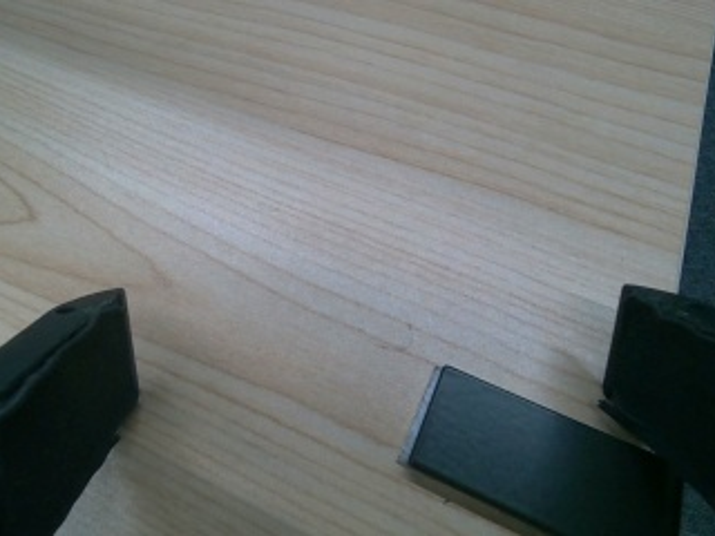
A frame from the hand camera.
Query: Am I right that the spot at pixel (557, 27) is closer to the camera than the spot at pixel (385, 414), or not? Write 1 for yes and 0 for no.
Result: 0
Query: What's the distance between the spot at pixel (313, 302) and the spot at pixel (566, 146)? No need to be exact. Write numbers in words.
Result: three inches
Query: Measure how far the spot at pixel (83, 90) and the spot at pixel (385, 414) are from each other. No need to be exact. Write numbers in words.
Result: five inches
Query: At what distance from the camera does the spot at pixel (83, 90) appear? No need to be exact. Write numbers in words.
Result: five inches
